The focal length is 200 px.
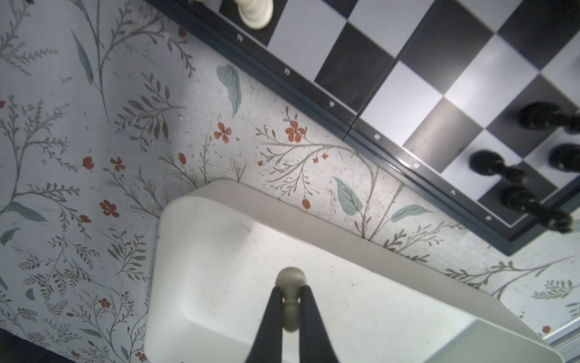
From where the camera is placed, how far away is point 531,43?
8.7 cm

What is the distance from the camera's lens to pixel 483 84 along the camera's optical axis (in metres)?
0.095

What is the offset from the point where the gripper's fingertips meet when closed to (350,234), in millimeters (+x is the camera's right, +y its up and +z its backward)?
(45, 14, -57)

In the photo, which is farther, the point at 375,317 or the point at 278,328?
the point at 375,317

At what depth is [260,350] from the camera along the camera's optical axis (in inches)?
2.42

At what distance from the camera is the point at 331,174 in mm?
142

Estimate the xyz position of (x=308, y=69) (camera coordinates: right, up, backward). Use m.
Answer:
(0.009, 0.052, -0.101)

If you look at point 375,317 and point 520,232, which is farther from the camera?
point 375,317

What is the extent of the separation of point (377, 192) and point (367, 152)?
1.66 inches

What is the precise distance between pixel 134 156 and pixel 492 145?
0.229 metres

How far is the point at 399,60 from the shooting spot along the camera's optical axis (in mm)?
95

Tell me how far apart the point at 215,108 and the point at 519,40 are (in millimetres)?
156

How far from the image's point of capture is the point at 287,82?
0.340ft

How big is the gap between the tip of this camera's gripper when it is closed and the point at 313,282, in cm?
8.9

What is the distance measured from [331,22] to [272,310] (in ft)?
0.386

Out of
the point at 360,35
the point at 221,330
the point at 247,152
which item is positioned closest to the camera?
the point at 360,35

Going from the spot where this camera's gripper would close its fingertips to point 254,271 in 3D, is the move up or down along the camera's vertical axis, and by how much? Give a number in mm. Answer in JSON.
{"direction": "down", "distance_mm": 23}

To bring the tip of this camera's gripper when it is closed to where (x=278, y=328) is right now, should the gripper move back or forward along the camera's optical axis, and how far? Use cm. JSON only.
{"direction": "back", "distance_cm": 2.4}

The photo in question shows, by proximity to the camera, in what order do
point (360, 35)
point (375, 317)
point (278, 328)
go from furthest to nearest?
point (375, 317), point (360, 35), point (278, 328)

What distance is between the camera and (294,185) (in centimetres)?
14.8

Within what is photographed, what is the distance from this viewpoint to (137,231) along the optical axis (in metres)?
0.184

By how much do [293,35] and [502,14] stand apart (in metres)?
0.088

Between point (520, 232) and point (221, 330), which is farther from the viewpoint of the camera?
point (221, 330)

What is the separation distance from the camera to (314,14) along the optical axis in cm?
9.3

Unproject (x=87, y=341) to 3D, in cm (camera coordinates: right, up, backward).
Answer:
(-26.5, -19.6, -26.6)

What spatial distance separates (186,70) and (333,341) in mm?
250

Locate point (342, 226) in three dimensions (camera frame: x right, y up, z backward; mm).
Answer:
(40, -32, -156)
